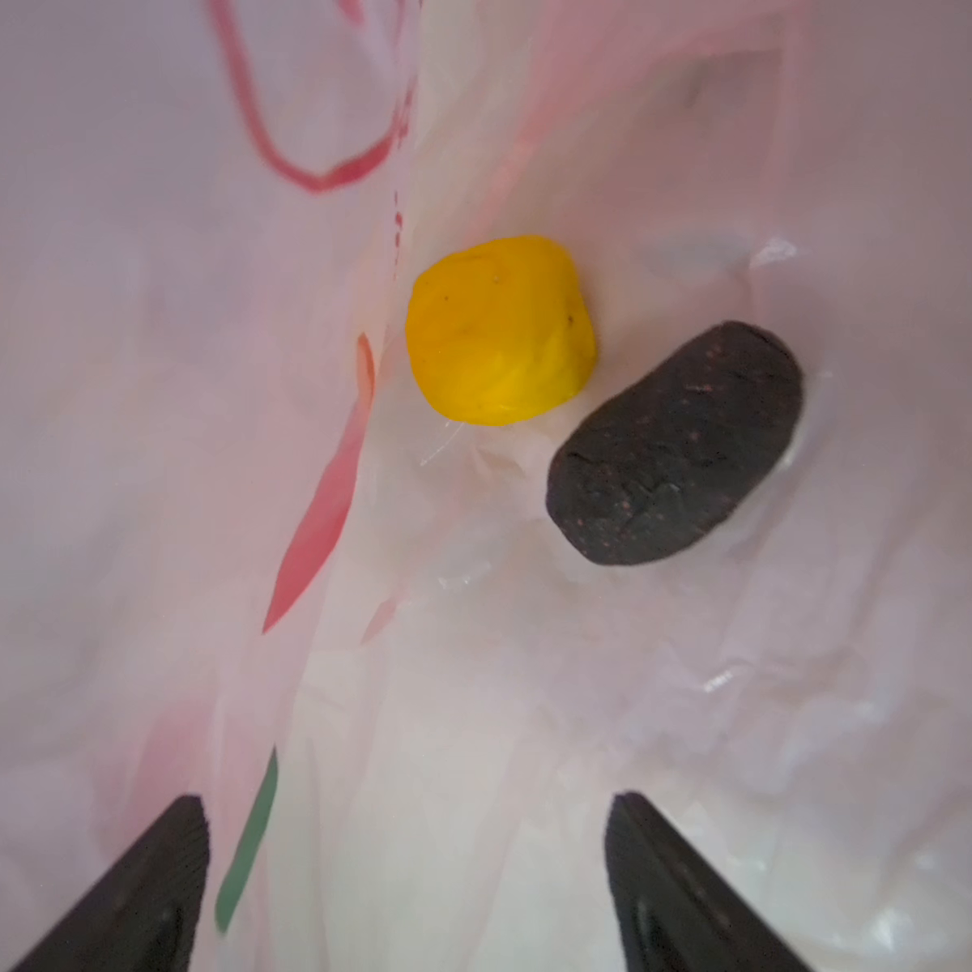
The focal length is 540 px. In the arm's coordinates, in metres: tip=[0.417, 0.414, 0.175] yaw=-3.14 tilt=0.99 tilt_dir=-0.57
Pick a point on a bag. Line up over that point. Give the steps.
Bag: pixel (781, 757)
Going straight down, the gripper lands at: (747, 667)
Gap right in the picture ≈ 0.010 m
Gap up in the picture ≈ -0.027 m
Picture right, in the arm's axes = (cos(yaw), sin(yaw)) = (cos(-3.14), sin(-3.14)) = (-1.000, -0.002)
Picture up, in the arm's axes = (-sin(yaw), cos(yaw)) = (0.002, -1.000)
Move = gap right × picture right + gap up × picture up = 0.010 × (-1.000, -0.002) + (-0.027) × (0.002, -1.000) = (-0.010, 0.027) m
Goal = tip + move = (0.417, 0.414) + (-0.010, 0.027) = (0.407, 0.441) m
Length of the move = √((-0.010)² + 0.027²) = 0.029 m
Already lined up (within 0.02 m)? 0.029 ≥ 0.02, so no
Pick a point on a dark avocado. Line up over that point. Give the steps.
Dark avocado: pixel (676, 441)
Going straight down, the gripper lands at: (747, 667)
Gap right in the picture ≈ -0.003 m
Gap up in the picture ≈ 0.070 m
Picture right, in the arm's axes = (cos(yaw), sin(yaw)) = (cos(-3.14), sin(-3.14)) = (-1.000, -0.002)
Picture up, in the arm's axes = (-sin(yaw), cos(yaw)) = (0.002, -1.000)
Move = gap right × picture right + gap up × picture up = -0.003 × (-1.000, -0.002) + 0.070 × (0.002, -1.000) = (0.003, -0.070) m
Goal = tip + move = (0.417, 0.414) + (0.003, -0.070) = (0.420, 0.344) m
Length of the move = √(0.003² + (-0.070)²) = 0.070 m
Already lined up (within 0.02 m)? 0.070 ≥ 0.02, so no
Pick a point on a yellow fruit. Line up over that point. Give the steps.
Yellow fruit: pixel (500, 328)
Going straight down, the gripper lands at: (747, 667)
Gap right in the picture ≈ -0.061 m
Gap up in the picture ≈ 0.114 m
Picture right, in the arm's axes = (cos(yaw), sin(yaw)) = (cos(-3.14), sin(-3.14)) = (-1.000, -0.002)
Picture up, in the arm's axes = (-sin(yaw), cos(yaw)) = (0.002, -1.000)
Move = gap right × picture right + gap up × picture up = -0.061 × (-1.000, -0.002) + 0.114 × (0.002, -1.000) = (0.061, -0.114) m
Goal = tip + move = (0.417, 0.414) + (0.061, -0.114) = (0.478, 0.300) m
Length of the move = √(0.061² + (-0.114)²) = 0.129 m
Already lined up (within 0.02 m)? 0.129 ≥ 0.02, so no
